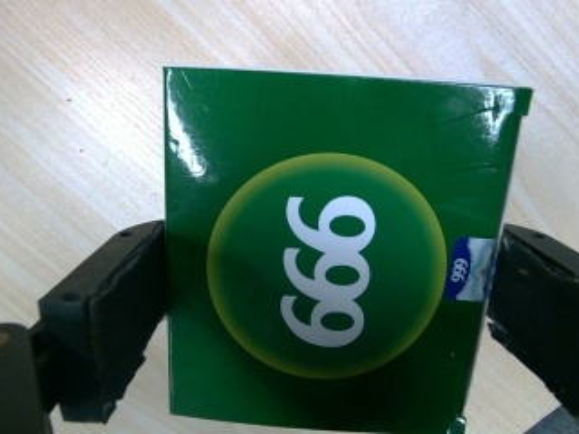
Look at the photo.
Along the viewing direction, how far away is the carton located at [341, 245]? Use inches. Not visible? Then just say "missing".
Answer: 3.0 inches
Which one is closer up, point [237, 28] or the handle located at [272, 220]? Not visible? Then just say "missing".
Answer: missing
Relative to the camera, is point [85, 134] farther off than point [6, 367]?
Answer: Yes
